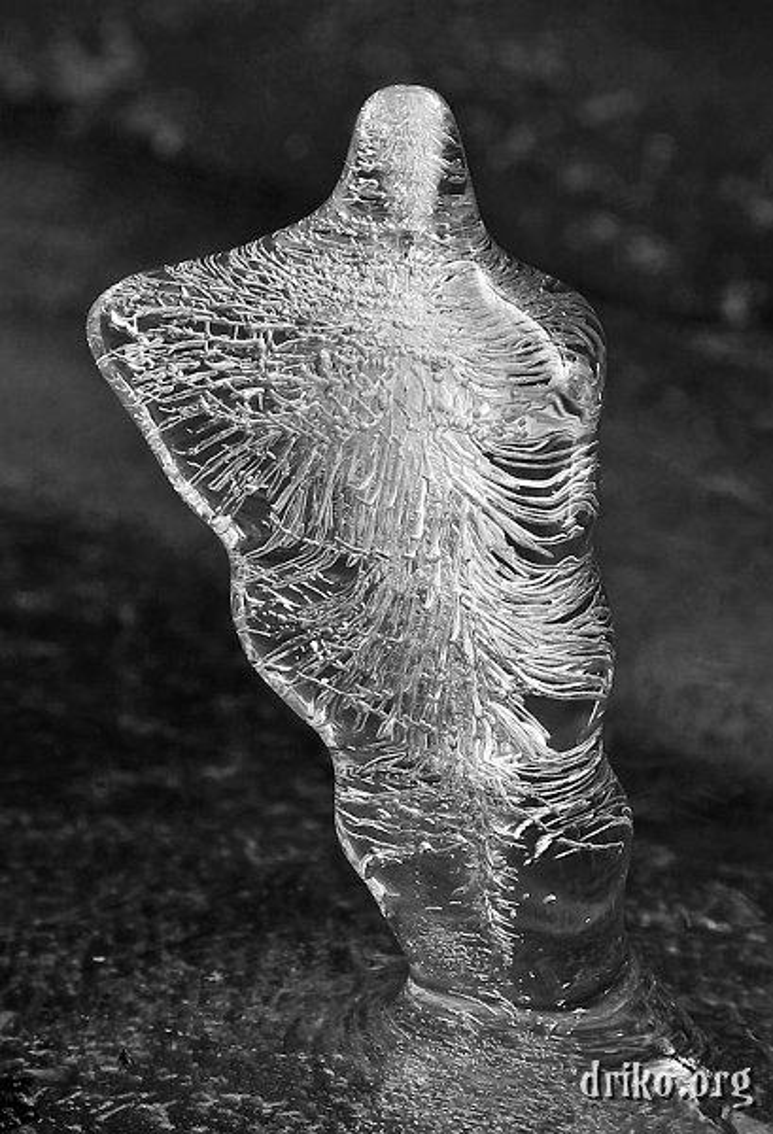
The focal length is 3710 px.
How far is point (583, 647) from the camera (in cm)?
61.8
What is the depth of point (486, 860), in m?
0.64
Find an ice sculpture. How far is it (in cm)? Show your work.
Location: (414, 549)
Opposite edges: (369, 103), (543, 1010)
Size in pixels = √((543 − 369)² + (1010 − 103)²) = 924 px
True size ≈ 15.5 cm
Depth = focal length × true size / size in pixels = 3710 × 15.5 / 924 = 62.2 cm
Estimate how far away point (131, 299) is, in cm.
62.2
